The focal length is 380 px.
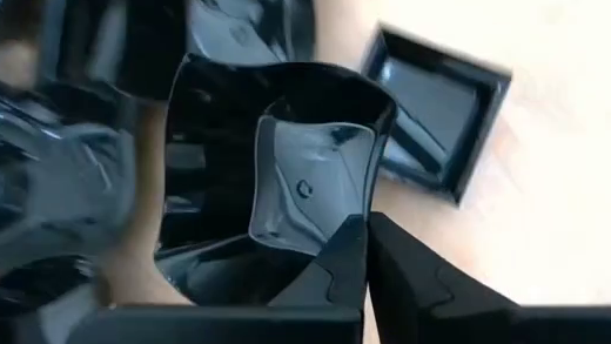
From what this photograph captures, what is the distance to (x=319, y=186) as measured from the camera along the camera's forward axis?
12.6 centimetres

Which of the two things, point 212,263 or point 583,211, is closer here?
point 212,263

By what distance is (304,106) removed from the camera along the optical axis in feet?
0.419

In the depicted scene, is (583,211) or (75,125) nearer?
(583,211)

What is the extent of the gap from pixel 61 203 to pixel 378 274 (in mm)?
159

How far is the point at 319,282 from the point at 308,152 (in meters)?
0.067

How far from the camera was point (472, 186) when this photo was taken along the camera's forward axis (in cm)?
17.3

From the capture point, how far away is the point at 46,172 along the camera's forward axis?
17.8 cm

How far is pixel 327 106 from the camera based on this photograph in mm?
124

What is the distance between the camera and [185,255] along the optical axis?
14.4 cm

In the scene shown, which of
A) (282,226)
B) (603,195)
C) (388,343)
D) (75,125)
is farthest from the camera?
(75,125)

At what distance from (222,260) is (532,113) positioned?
15.2 centimetres

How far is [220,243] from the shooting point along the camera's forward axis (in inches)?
5.55

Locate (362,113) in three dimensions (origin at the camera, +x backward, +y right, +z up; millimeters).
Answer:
(-119, 18, 19)

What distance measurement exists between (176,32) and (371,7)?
0.097 m

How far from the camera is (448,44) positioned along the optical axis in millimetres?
179

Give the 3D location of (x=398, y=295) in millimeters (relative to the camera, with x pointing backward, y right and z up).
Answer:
(-71, 18, -23)

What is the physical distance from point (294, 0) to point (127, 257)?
5.96 inches

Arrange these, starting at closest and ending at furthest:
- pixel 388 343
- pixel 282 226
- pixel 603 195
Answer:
pixel 388 343 < pixel 282 226 < pixel 603 195

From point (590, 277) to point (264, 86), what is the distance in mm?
162

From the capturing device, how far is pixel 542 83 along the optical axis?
0.559 ft

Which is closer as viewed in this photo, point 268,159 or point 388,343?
point 388,343

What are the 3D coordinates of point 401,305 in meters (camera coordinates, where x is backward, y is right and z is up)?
(-0.070, 0.018, -0.025)
